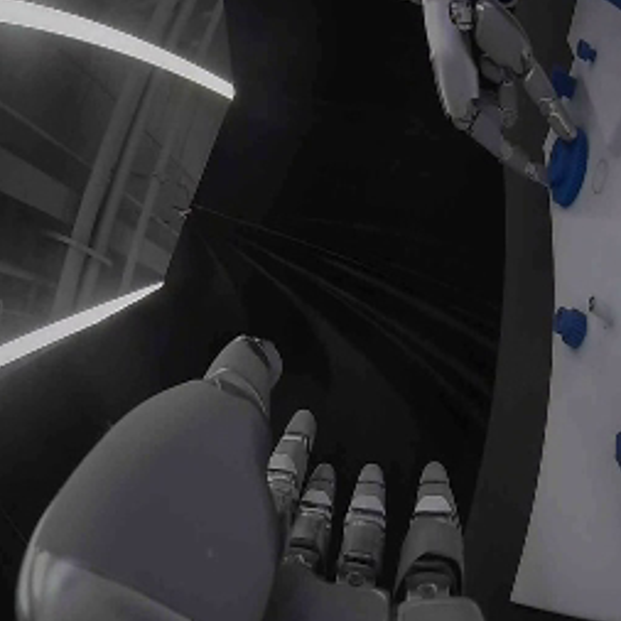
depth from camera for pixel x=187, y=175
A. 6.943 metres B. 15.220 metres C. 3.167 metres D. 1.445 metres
C.
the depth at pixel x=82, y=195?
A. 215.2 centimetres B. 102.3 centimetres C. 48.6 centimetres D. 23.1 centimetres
A.
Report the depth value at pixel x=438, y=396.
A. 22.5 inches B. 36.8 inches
B.
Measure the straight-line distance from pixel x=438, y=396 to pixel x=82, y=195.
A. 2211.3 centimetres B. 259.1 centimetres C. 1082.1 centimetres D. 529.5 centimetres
B.
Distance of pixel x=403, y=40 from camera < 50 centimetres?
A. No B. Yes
A.
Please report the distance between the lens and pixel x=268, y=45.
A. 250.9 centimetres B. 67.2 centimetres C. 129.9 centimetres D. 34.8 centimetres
C.
